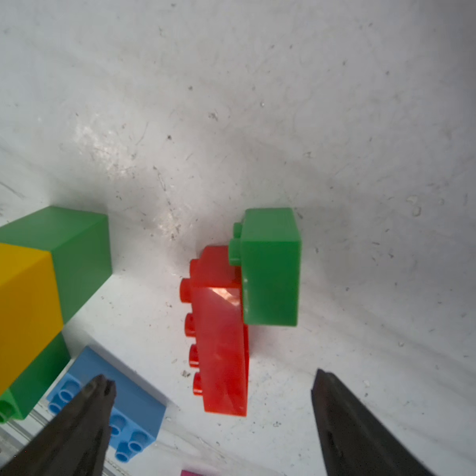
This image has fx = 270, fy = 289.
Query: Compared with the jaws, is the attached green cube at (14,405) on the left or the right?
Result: left
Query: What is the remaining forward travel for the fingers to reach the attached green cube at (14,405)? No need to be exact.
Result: approximately 2 cm
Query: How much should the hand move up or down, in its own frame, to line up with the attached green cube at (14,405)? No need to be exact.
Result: down by 4 cm
